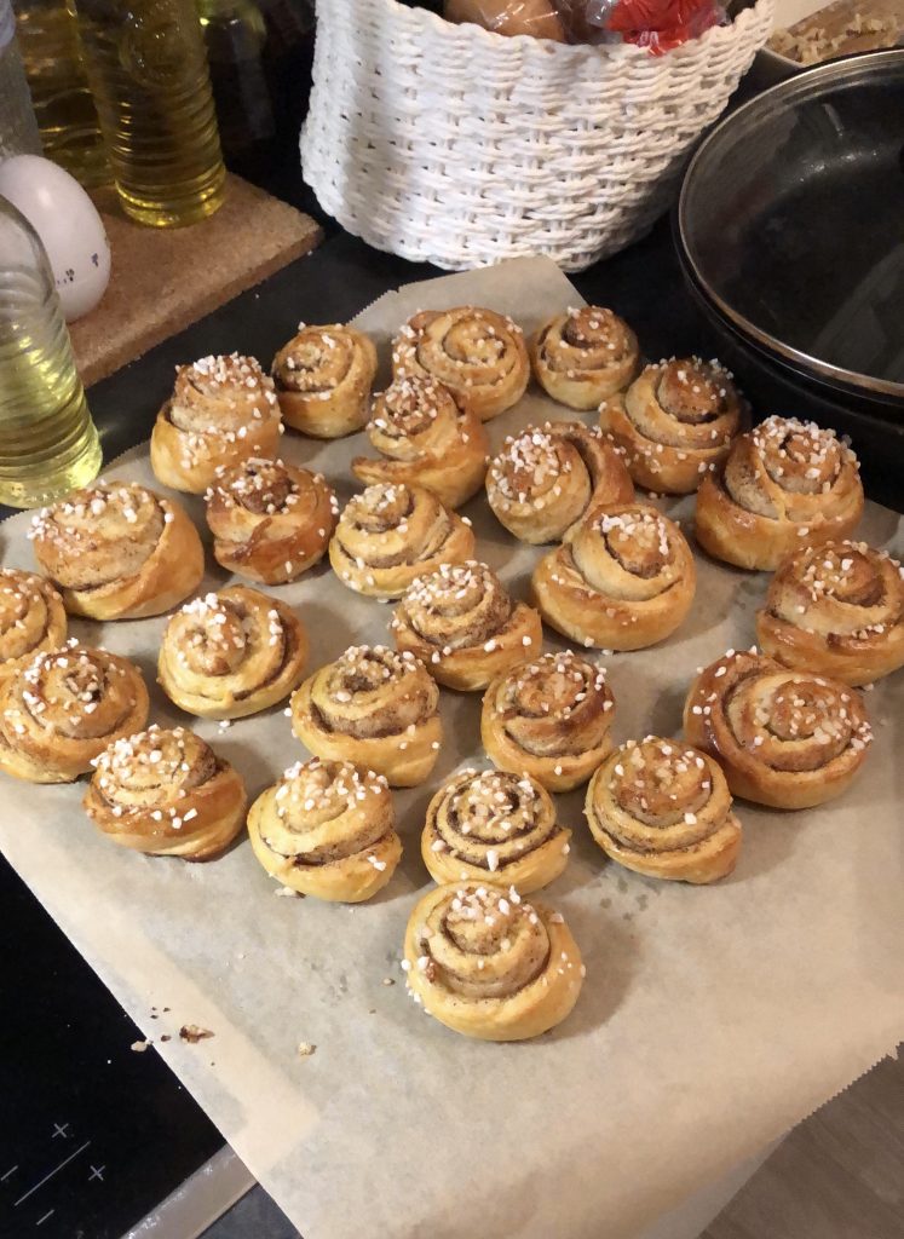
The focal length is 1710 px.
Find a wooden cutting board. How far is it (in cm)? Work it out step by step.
Pixel: (184, 272)
Edge pixels: (72, 340), (293, 208)
Size in the image = sqrt((293 - 72)**2 + (340 - 208)**2) = 257 px
Physical size ~ 13.1 cm
Distance = focal length * physical size / size in the image = 1710 * 13.1 / 257 = 87.2 cm
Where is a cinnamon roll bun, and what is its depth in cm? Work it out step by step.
Pixel: (776, 731)
Edge pixels: (690, 691), (858, 766)
Size in the image = sqrt((858 - 690)**2 + (766 - 691)**2) = 184 px
Physical size ~ 7.5 cm
Distance = focal length * physical size / size in the image = 1710 * 7.5 / 184 = 69.7 cm
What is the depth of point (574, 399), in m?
0.820
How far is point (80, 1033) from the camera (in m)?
0.696
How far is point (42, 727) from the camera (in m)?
0.690
